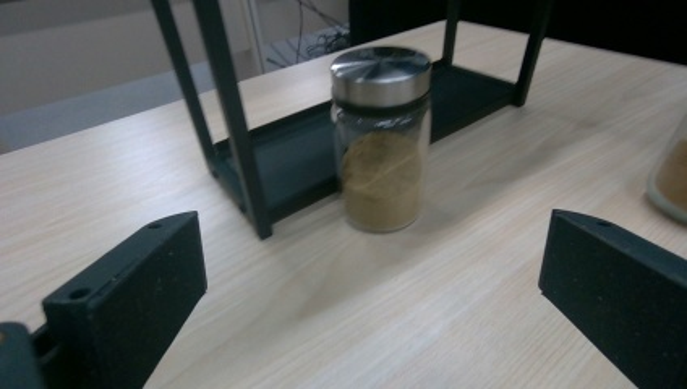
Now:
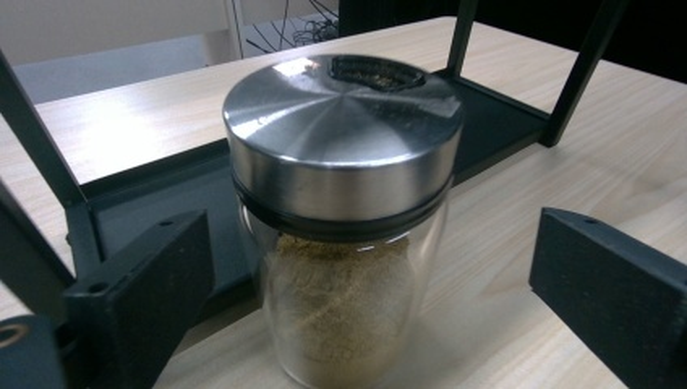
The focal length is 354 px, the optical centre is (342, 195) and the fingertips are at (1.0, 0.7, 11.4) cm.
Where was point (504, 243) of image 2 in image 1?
[482, 162]
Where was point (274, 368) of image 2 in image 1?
[345, 226]
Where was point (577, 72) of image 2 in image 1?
[530, 48]
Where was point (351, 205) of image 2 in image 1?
[381, 100]
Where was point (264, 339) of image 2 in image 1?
[338, 215]
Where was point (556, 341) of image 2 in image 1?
[512, 205]
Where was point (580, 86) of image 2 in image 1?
[533, 58]
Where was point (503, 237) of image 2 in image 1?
[481, 159]
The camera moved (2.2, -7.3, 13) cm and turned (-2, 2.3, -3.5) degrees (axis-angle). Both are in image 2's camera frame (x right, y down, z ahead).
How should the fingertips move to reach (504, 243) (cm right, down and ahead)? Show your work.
Match in image 1: (482, 162)
Lens distortion: small
Without the rotation = (482, 162) rotated by (2, -2.3, 3.5) degrees = (468, 158)
Parallax in y = 158 - 243 = -85 px
Pixels from centre = 158 - 195 = -37 px
Depth = (focal length × move down - pixels from centre × move ahead) / parallax = (354 × (-7.3) - (-37) × 13) / (-85) = (-2584.2 - (-481)) / (-85) = -2103.2 / (-85) = 24.7 cm
Right of the camera = (x - centre x) × depth / focal length = (504 - 342) × 24.7 / 354 = 11.3 cm
Down from the camera = (y - centre y) × depth / focal length = (243 - 195) × 24.7 / 354 = 3.3 cm
Offset = (right, down, depth) - fingertips = (11.3, 3.3, 24.7) - (1.0, 0.7, 11.4) = (10.3, 2.6, 13.3) cm
Between the fingers? no
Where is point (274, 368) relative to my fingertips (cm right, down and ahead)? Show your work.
Match in image 1: (345, 226)
Lens distortion: small
Without the rotation = (345, 226) rotated by (2, -2.3, 3.5) degrees = (329, 213)
Parallax in y = 213 - 368 = -155 px
Pixels from centre = 213 - 195 = 18 px
Depth = (focal length × move down - pixels from centre × move ahead) / parallax = (354 × (-7.3) - 18 × 13) / (-155) = (-2584.2 - 234) / (-155) = -2818.2 / (-155) = 18.2 cm
Right of the camera ≈ -3.5 cm
Down from the camera ≈ 9.0 cm
Offset = (right, down, depth) - fingertips = (-3.5, 9.0, 18.2) - (1.0, 0.7, 11.4) = (-4.5, 8.3, 6.8) cm
Between the fingers? no
